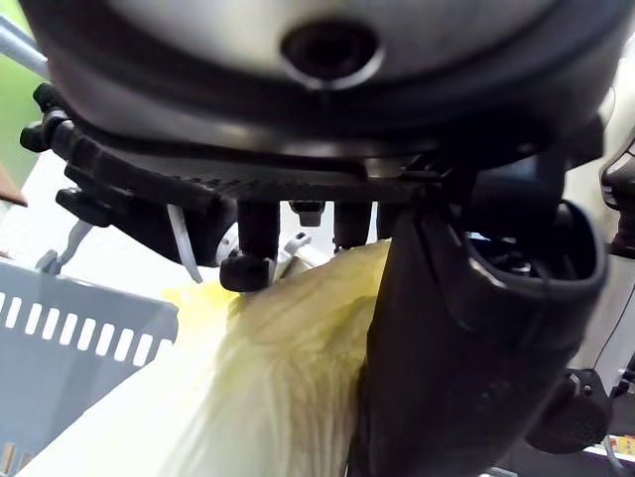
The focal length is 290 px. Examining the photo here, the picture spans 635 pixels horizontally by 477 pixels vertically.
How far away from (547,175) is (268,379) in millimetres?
86

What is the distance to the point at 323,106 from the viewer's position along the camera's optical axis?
0.152 ft

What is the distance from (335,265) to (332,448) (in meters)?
0.06

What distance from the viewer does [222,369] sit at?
91 mm

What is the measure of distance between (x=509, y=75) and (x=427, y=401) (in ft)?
0.19

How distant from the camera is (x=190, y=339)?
4.14 inches

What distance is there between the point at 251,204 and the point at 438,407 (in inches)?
3.89

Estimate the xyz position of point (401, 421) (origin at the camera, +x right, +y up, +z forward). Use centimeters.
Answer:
(1.6, -3.8, 6.8)

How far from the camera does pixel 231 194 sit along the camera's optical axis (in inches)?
3.17

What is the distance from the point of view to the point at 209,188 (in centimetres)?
7.5

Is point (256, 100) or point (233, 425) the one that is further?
point (233, 425)

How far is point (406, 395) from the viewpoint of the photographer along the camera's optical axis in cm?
6.6

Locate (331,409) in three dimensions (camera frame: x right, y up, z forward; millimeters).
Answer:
(0, -47, 91)

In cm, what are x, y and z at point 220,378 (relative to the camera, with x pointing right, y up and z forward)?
(-3.3, -3.7, 9.0)

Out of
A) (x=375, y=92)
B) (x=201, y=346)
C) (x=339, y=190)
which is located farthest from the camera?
(x=201, y=346)

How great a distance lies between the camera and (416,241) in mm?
60

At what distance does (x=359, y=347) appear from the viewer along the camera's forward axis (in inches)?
3.91

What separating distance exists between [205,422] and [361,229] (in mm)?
94

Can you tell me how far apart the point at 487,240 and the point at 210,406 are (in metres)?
0.08

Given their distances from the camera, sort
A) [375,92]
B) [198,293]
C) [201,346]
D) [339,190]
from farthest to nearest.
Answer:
[198,293], [201,346], [339,190], [375,92]

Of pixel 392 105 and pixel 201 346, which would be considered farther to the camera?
pixel 201 346

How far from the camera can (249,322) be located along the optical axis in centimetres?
10.3

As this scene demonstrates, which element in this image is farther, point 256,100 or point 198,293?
point 198,293
